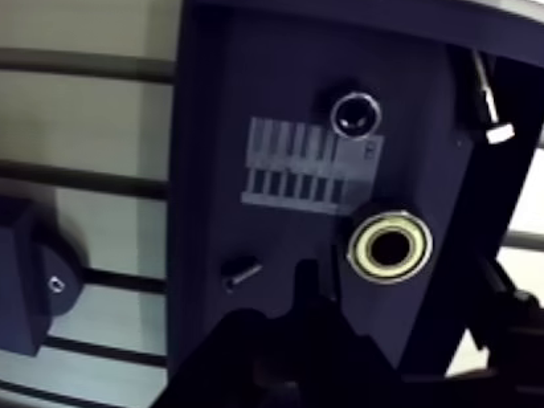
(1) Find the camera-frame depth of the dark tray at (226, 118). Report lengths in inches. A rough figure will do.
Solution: 7 inches
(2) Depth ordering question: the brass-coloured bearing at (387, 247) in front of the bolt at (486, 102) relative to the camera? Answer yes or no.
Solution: no
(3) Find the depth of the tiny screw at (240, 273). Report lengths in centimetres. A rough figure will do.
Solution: 21 centimetres
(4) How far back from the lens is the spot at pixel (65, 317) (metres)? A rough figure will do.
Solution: 0.24 metres
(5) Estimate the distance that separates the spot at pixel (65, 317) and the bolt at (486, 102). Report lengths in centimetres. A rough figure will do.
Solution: 22 centimetres
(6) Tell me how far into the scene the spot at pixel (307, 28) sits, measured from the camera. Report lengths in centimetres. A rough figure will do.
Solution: 17 centimetres
